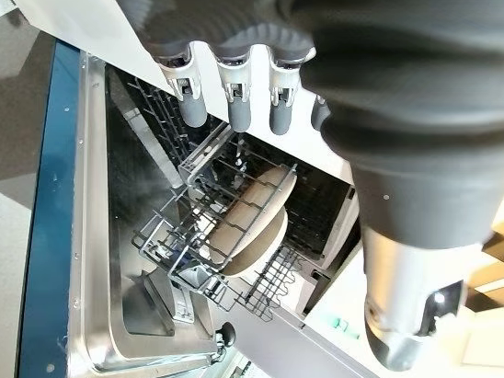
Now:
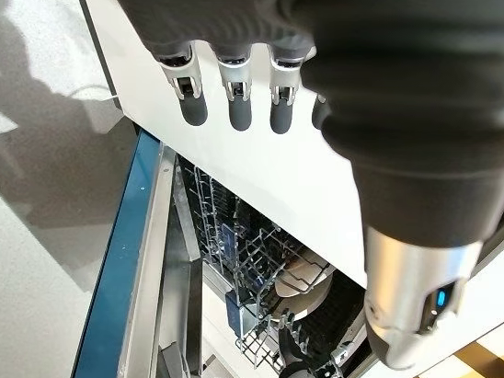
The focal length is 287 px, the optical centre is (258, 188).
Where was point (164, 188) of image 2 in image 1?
[96, 104]
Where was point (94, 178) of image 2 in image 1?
[34, 112]
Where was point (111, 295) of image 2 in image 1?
[50, 231]
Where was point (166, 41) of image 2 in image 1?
on the gripper
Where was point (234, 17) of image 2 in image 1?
on the gripper
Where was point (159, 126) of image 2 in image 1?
[70, 24]
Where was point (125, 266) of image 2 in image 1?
[61, 197]
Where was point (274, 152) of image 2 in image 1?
hidden
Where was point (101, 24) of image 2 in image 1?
out of view
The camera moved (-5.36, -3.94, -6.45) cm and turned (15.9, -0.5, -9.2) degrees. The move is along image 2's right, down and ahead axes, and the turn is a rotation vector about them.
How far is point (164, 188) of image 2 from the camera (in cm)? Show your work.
Same point in image 1: (96, 104)
Lens distortion: small
Without the rotation = (96, 104) rotated by (-15.9, 0.5, 9.2) degrees = (116, 163)
Disparity in x = 116 − 164 = -48 px
Pixels from centre = 116 − 258 = -142 px
Depth = (focal length × move right − pixels from centre × move ahead) / disparity = (287 × (-5.36) − (-142) × (-6.45)) / (-48) = (-1538.32 − 915.9) / (-48) = -2454.22 / (-48) = 51.1 cm
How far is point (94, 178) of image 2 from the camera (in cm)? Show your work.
Same point in image 1: (34, 112)
Lens distortion: small
Without the rotation = (34, 112) rotated by (-15.9, 0.5, 9.2) degrees = (57, 161)
Disparity in x = 57 − 94 = -37 px
Pixels from centre = 57 − 258 = -201 px
Depth = (focal length × move right − pixels from centre × move ahead) / disparity = (287 × (-5.36) − (-201) × (-6.45)) / (-37) = (-1538.32 − 1296.45) / (-37) = -2834.77 / (-37) = 76.6 cm
